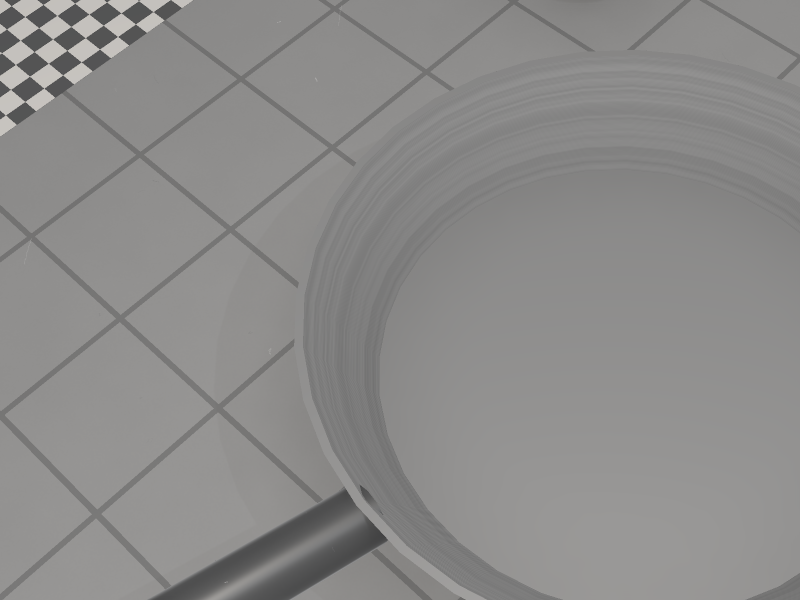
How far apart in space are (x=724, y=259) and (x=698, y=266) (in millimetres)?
11

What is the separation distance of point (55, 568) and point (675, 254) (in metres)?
0.257

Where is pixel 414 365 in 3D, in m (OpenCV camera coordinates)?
(0.005, 0.024, 0.474)

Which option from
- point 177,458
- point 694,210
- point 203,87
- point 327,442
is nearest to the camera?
point 327,442

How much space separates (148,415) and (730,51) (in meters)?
0.294

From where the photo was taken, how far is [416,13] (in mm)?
577

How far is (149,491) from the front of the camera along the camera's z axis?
0.455m

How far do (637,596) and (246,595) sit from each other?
0.132 meters

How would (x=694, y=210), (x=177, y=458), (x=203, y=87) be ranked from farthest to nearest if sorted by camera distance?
(x=203, y=87), (x=694, y=210), (x=177, y=458)

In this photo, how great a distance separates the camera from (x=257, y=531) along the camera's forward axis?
445mm

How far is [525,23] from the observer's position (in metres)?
0.571

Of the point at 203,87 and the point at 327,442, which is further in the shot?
the point at 203,87

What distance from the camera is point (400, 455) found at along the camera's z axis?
0.454 m

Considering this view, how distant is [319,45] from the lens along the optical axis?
569mm

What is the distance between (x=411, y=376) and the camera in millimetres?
471

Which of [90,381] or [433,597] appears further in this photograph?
[90,381]

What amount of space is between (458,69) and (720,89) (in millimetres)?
118

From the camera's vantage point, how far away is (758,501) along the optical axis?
17.31 inches

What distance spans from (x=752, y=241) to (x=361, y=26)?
0.199 meters

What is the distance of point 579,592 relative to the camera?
425 millimetres

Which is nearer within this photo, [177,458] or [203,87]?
[177,458]

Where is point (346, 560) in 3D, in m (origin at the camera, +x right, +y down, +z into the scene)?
(-0.017, 0.081, 0.398)

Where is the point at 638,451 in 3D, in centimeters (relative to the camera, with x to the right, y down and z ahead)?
(8.4, 5.4, 45.2)
